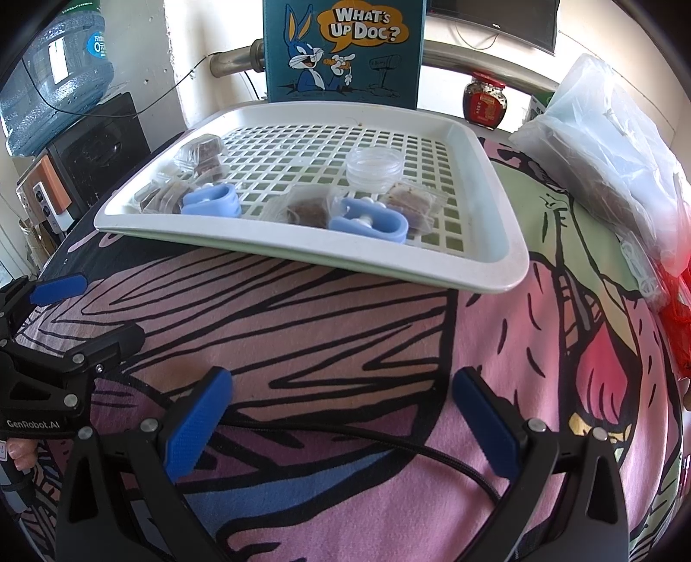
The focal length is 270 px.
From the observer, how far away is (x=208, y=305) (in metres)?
0.137

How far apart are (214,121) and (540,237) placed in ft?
1.240

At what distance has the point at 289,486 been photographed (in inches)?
3.33

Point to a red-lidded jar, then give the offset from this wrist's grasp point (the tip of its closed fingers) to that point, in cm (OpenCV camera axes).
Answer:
[484,103], offset (24.3, -36.0, 19.3)

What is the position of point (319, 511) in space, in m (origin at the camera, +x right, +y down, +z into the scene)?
(-0.009, 0.087, 0.078)

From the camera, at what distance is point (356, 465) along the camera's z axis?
91 mm

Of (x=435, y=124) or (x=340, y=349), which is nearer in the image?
(x=340, y=349)

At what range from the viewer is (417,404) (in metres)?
0.106

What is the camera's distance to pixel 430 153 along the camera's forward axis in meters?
0.227

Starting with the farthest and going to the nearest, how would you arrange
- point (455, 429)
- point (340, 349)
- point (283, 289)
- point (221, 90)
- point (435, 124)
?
point (221, 90)
point (435, 124)
point (283, 289)
point (340, 349)
point (455, 429)

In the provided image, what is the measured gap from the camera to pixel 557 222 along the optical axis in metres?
0.185

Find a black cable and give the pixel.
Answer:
[432, 454]

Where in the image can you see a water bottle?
(55,73)

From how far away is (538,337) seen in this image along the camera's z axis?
121 millimetres

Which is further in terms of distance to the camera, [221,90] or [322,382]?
[221,90]

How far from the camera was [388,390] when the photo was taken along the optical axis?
0.110 m

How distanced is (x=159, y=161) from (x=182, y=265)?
0.146 m

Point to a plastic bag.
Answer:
(622,142)

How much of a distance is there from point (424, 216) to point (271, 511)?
0.528ft

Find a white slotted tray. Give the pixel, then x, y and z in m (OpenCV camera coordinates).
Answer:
[496,242], at (0.084, -0.027, 0.125)

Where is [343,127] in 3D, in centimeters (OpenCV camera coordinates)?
(0.1, -19.1, 26.5)

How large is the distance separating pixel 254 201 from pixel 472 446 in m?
0.196
